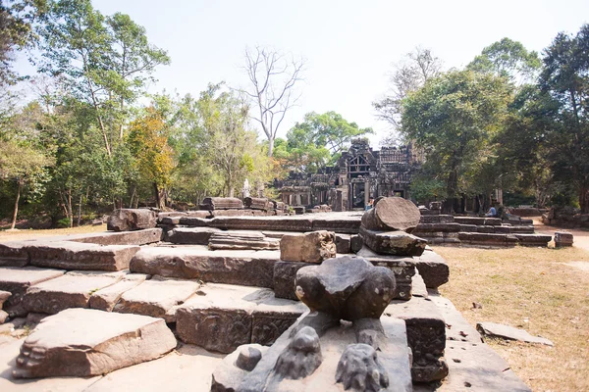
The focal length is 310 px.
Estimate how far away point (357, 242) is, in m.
4.605
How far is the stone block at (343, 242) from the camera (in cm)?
466.4
